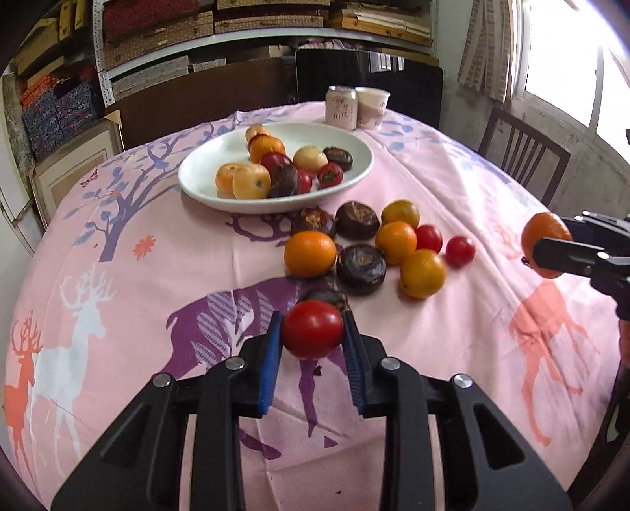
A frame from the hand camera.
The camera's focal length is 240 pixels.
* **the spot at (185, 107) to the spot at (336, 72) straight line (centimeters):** 197.2
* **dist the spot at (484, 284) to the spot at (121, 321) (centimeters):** 33.2
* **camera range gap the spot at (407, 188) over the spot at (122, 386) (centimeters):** 16.9
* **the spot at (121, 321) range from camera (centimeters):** 16.0
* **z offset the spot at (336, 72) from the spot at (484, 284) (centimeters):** 185.1
